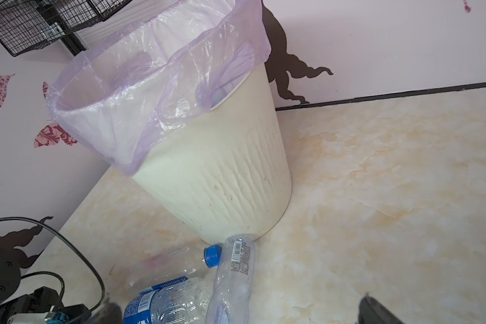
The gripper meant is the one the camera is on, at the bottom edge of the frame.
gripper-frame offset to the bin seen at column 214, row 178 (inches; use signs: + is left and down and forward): (1.1, 1.9, 7.9)
